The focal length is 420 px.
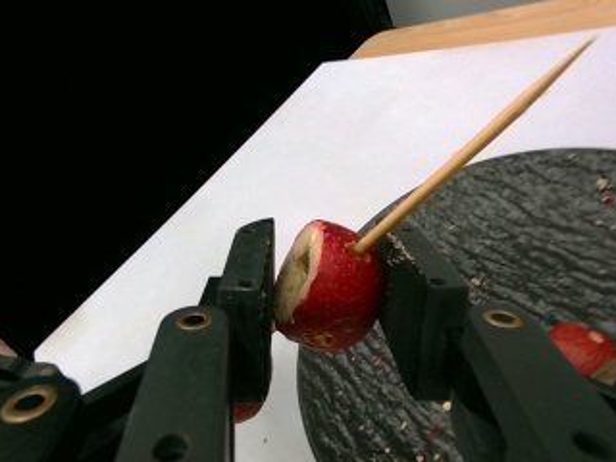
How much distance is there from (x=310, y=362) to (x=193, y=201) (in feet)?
1.038

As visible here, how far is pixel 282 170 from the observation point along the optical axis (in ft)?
1.402

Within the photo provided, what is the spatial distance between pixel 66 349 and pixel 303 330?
16.64 inches

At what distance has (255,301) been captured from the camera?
74mm

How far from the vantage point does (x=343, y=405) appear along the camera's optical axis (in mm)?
203

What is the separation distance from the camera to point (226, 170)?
495 mm

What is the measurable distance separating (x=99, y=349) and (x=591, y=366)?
0.387 meters

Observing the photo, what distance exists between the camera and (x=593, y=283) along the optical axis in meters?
0.183

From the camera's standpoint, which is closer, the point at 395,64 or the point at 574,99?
the point at 574,99

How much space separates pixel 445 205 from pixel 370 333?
0.089m

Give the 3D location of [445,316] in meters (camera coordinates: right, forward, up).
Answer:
(0.024, 0.074, -0.015)

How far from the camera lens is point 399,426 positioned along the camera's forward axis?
0.611ft

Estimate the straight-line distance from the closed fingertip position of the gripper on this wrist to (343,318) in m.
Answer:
0.029

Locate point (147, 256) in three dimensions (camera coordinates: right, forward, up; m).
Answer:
(-0.179, 0.460, -0.029)

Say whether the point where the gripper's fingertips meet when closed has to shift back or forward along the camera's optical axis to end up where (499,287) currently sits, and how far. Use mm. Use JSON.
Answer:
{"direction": "forward", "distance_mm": 94}

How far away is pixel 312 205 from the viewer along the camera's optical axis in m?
0.362

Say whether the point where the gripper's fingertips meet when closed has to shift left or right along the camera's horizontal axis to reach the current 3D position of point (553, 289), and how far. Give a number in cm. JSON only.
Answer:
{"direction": "right", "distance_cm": 10.6}

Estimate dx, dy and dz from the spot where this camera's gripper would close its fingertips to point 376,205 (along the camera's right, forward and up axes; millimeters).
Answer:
(46, 205, 26)

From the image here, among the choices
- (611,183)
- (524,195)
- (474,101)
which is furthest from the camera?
(474,101)

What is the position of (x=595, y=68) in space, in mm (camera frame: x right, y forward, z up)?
(195, 287, 110)

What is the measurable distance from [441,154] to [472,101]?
0.198 feet

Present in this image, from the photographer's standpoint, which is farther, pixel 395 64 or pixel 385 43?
pixel 385 43

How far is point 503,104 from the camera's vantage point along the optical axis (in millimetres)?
314

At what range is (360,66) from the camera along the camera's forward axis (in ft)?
1.589

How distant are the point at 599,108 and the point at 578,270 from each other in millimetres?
131

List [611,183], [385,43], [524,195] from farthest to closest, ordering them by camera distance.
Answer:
[385,43] > [524,195] > [611,183]

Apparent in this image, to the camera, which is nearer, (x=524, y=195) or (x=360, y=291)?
(x=360, y=291)
